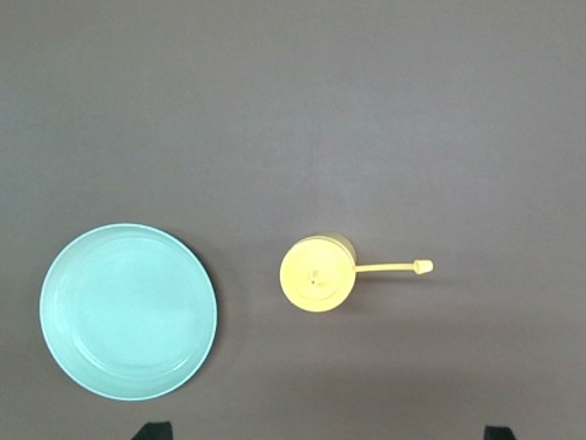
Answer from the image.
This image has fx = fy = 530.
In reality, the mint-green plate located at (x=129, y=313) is 20 centimeters wide.
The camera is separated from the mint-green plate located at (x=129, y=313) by 60 centimeters.
